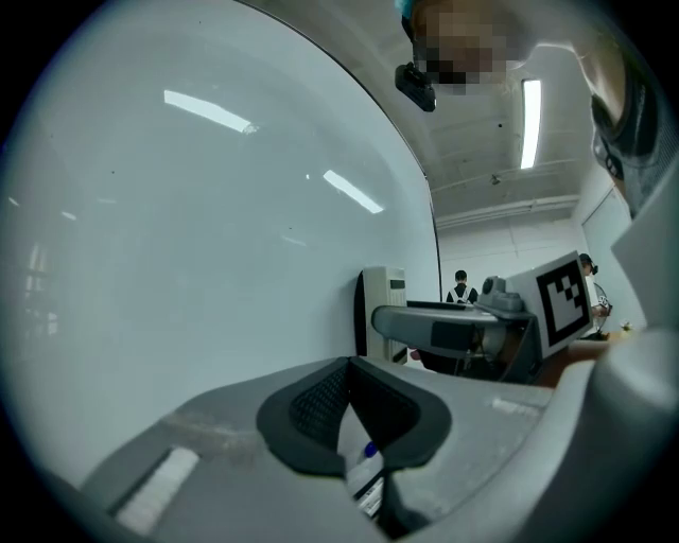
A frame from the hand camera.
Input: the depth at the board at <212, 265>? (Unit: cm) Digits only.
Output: 9.1
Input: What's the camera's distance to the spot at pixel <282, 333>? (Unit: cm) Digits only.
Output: 12.4
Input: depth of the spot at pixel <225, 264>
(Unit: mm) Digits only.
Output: 98
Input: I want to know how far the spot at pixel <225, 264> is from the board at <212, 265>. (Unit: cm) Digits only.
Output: 0.9
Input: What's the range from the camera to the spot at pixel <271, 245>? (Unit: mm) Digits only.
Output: 124
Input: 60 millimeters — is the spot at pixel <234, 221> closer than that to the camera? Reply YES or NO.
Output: NO
